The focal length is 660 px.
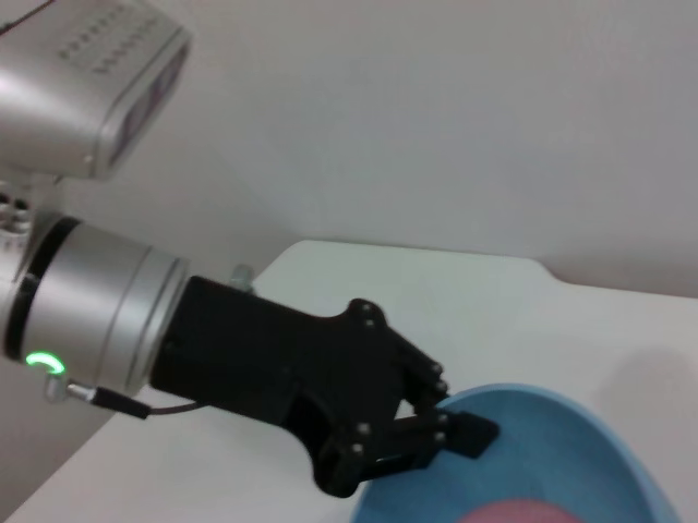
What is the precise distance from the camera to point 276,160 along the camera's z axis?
722 millimetres

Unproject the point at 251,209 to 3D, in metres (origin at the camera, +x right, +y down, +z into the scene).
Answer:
(-0.132, -0.067, 0.832)

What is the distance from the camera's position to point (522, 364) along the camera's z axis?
486 millimetres

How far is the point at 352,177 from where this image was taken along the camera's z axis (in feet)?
2.15

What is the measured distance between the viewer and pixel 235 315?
27.7 cm

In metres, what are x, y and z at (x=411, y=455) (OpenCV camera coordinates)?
(0.024, 0.083, 0.285)

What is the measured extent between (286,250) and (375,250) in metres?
0.16

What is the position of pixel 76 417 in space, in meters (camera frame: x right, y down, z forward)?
(-0.361, 0.200, 0.860)

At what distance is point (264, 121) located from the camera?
0.68 metres

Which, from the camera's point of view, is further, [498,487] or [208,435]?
[208,435]

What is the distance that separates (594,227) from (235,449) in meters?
0.35

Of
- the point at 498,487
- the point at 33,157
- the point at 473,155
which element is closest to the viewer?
the point at 33,157

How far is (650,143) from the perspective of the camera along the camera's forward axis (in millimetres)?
425

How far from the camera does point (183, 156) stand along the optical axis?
32.15 inches

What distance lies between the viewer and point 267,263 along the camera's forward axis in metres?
0.90

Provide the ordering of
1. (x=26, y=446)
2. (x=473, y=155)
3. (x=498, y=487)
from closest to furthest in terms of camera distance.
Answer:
1. (x=498, y=487)
2. (x=473, y=155)
3. (x=26, y=446)

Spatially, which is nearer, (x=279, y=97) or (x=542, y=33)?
(x=542, y=33)

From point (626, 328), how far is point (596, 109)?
15.3 centimetres

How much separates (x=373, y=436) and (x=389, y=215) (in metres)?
0.42

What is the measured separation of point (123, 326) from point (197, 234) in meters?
0.68

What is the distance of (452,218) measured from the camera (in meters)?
0.61

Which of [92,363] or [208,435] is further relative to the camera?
[208,435]

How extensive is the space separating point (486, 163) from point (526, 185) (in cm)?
3.5
